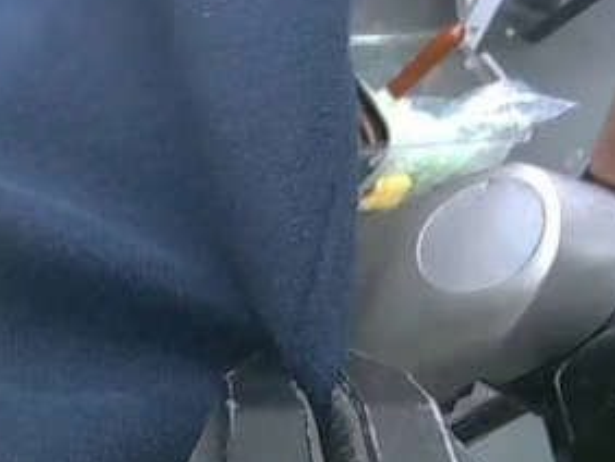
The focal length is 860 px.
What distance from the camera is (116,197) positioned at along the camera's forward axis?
114 mm

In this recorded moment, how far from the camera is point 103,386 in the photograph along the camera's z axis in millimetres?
100

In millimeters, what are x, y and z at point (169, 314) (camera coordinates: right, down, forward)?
(-17, 10, 104)

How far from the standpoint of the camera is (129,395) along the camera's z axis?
0.10 meters

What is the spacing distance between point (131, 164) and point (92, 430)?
3.8cm

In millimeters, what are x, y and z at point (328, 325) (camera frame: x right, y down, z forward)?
(2, 10, 87)

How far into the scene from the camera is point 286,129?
0.10 m

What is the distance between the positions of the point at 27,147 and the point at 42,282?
2.5 centimetres

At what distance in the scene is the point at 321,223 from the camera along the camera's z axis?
92 mm

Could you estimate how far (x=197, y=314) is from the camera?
103 mm

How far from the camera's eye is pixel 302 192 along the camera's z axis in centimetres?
9.3

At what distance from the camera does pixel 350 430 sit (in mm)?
78

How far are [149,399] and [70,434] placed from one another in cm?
1.0

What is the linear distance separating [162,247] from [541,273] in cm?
22.1

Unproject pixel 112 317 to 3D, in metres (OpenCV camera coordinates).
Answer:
(-0.024, 0.011, 0.105)

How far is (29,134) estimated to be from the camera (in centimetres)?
12.2
